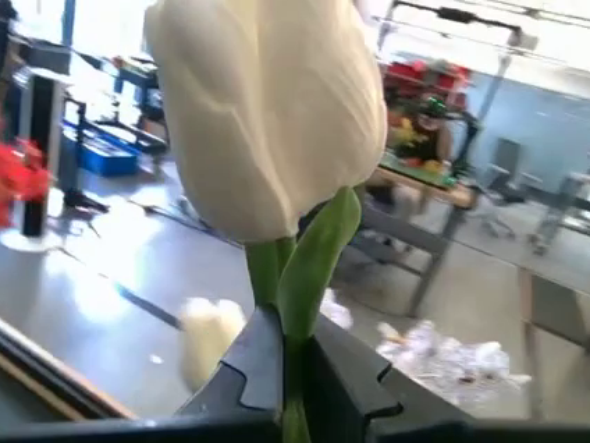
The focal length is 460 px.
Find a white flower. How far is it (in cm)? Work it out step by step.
Pixel: (270, 74)
Opposite edges: (170, 130), (380, 82)
Size in pixels = √((380 − 170)² + (130 − 82)²) = 215 px
True size ≈ 4.5 cm
Distance = focal length × true size / size in pixels = 460 × 4.5 / 215 = 9.6 cm
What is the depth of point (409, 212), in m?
3.319
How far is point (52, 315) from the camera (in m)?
2.123
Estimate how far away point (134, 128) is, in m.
4.421
